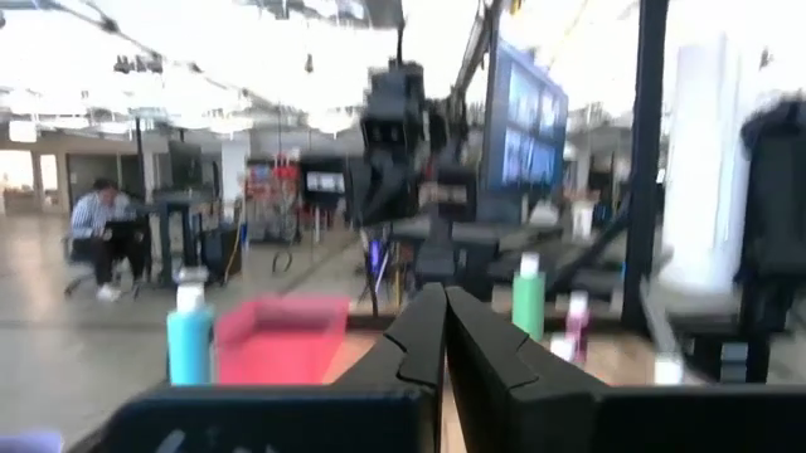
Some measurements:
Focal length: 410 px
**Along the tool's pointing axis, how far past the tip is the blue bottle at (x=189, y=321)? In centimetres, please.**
28.5

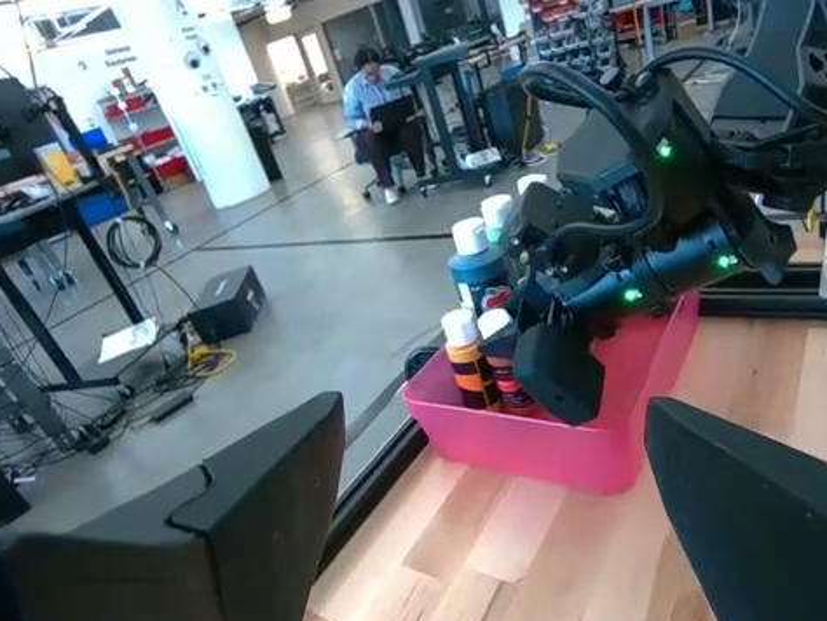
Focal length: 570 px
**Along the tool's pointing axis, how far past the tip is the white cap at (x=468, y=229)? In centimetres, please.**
36.7

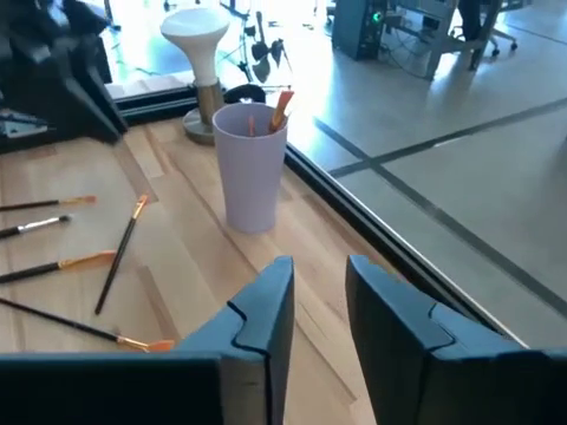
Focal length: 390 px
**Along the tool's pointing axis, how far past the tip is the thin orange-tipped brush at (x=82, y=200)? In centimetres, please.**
34.6

